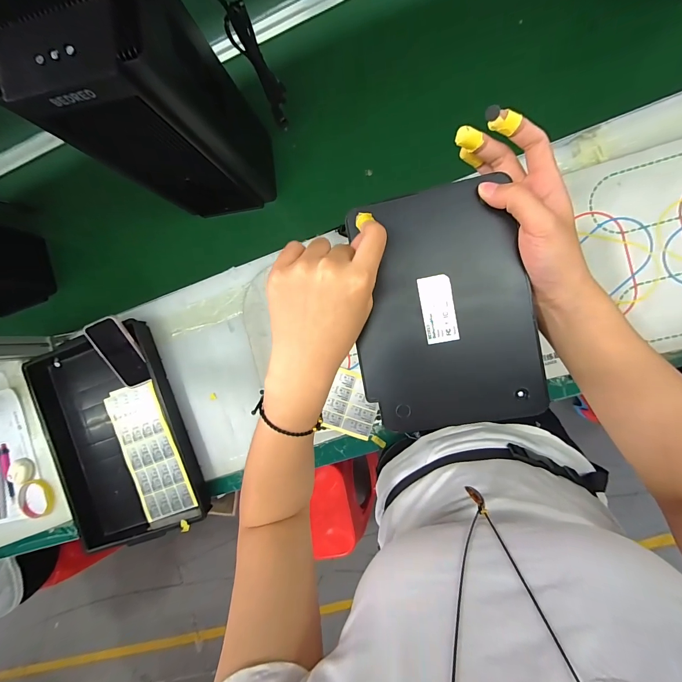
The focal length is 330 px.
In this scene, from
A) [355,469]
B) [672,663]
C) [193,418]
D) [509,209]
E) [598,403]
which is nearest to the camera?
[672,663]

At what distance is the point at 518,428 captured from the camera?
47.2 cm

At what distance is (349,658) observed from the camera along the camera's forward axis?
0.666 ft

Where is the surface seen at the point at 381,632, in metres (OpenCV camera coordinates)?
(0.025, 0.183, 0.206)

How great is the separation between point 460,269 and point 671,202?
55.7cm

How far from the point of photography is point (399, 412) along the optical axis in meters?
0.28

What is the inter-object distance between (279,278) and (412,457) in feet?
1.20

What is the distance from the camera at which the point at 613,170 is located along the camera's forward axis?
1.800ft

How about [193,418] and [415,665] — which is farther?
[193,418]

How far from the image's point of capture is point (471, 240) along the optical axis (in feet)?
0.84

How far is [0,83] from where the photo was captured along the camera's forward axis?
33.9 centimetres

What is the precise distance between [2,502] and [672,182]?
149.1cm

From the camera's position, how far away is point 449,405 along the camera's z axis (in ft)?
0.89

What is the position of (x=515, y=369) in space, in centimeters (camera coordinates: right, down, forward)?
(13.9, 2.2, 26.2)

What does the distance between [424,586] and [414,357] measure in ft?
0.53

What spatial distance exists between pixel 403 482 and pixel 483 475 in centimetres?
12.8

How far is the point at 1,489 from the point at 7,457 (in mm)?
72

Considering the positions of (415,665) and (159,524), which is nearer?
(415,665)

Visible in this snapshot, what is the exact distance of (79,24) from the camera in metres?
0.32

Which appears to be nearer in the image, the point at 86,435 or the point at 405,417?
the point at 405,417

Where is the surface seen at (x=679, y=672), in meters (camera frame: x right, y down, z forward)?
(0.156, 0.153, 0.151)

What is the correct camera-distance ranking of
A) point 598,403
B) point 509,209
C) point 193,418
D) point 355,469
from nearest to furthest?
point 509,209 < point 598,403 < point 193,418 < point 355,469

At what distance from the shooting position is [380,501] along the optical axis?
48.0 cm
